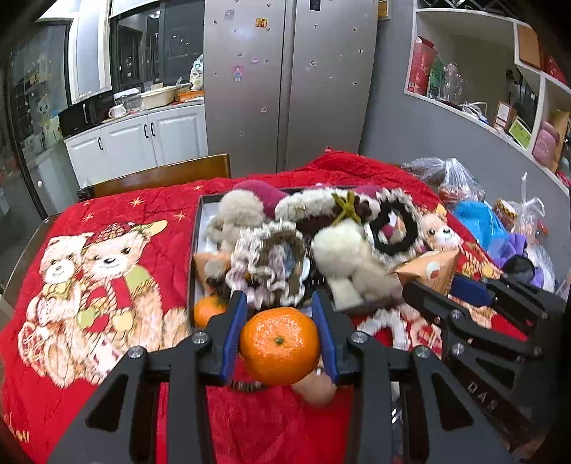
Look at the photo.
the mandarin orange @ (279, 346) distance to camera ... 3 inches
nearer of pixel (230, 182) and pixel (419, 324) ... pixel (419, 324)
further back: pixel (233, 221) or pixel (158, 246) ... pixel (158, 246)
